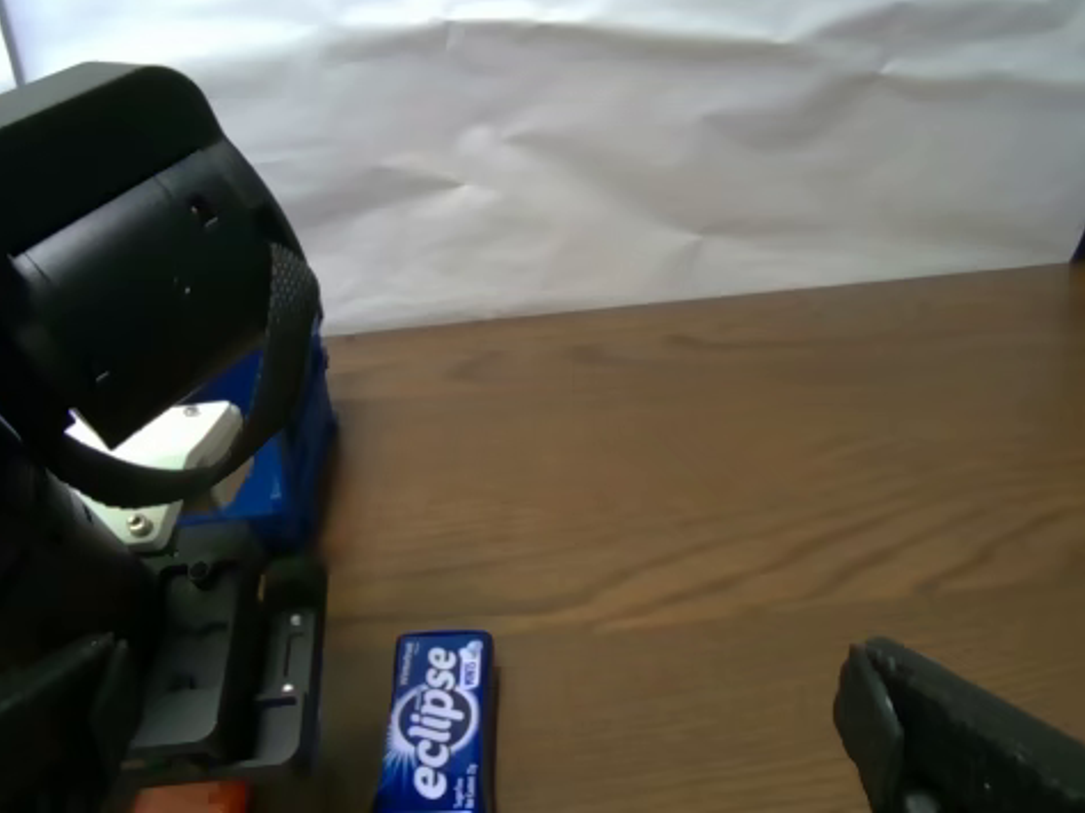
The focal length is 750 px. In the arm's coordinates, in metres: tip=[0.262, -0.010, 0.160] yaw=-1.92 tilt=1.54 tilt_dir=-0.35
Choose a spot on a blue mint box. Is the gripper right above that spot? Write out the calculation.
Blue mint box: at (438, 770)
Where the gripper would land: below the image
Error right in the image ≈ -0.035 m
Error up in the image ≈ 0.081 m
Image right, in the arm's axes = (cos(yaw), sin(yaw)) = (cos(-1.92), sin(-1.92)) = (-0.342, -0.940)
Image up, in the arm's axes = (-sin(yaw), cos(yaw)) = (0.940, -0.342)
Move = error right · image right + error up · image up = -0.035 · (-0.342, -0.940) + 0.081 · (0.940, -0.342) = (0.088, 0.005) m
Goal = tip + move = (0.262, -0.010) + (0.088, 0.005) = (0.350, -0.005) m
Distance to move = √(0.088² + 0.005²) = 0.088 m
Lined up (within 0.02 m)? 0.088 ≥ 0.02, so no
